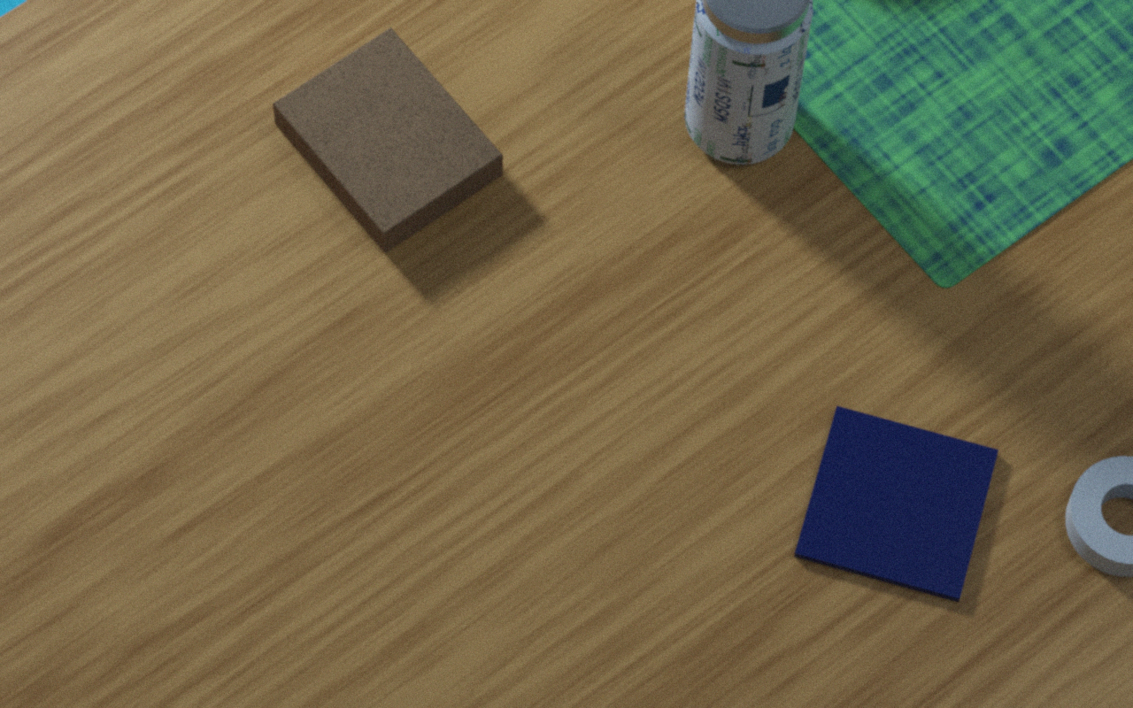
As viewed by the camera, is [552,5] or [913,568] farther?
[552,5]

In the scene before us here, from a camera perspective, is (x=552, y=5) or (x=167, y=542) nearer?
(x=167, y=542)

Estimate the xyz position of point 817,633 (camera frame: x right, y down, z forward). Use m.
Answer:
(0.140, 0.156, 1.916)

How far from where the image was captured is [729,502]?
1.949 metres

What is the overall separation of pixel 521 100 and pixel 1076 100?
0.335 meters

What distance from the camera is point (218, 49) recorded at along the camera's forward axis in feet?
6.802

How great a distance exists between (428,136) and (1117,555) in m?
0.469

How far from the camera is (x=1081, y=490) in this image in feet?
6.353

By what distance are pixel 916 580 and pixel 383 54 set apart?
44.9 centimetres

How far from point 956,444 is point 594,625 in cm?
23.5

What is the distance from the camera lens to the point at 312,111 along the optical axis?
202.6 cm

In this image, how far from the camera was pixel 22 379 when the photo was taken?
6.475 feet

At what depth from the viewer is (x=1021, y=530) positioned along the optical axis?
1.946m

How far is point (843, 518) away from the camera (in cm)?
194.0

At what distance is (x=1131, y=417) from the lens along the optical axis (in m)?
1.978

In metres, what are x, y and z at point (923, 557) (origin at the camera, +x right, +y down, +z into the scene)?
(0.201, 0.114, 1.931)
